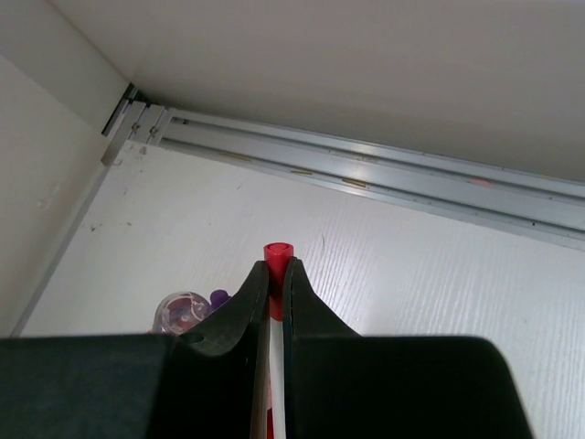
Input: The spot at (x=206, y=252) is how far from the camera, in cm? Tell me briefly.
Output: In this image, the depth of the spot at (x=206, y=252) is roughly 35.2 cm.
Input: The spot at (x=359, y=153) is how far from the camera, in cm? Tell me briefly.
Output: In this image, the depth of the spot at (x=359, y=153) is roughly 37.0 cm.
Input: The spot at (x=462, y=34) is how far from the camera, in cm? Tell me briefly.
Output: In this image, the depth of the spot at (x=462, y=34) is roughly 23.0 cm.
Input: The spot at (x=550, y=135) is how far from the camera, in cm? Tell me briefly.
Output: In this image, the depth of the spot at (x=550, y=135) is roughly 28.2 cm.
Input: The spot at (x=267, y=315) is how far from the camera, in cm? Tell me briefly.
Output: In this image, the depth of the spot at (x=267, y=315) is roughly 9.0 cm.
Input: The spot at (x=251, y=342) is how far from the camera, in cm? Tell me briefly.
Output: In this image, the depth of the spot at (x=251, y=342) is roughly 7.2 cm.
